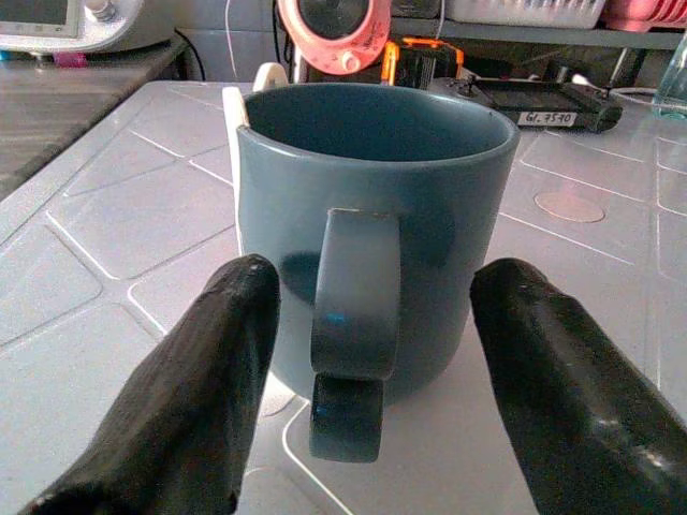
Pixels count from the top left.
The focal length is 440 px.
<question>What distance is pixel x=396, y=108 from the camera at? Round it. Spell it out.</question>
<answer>seventeen centimetres</answer>
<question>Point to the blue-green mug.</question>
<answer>x=376, y=236</answer>
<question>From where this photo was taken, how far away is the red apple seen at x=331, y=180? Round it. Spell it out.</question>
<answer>can't see any red apple</answer>
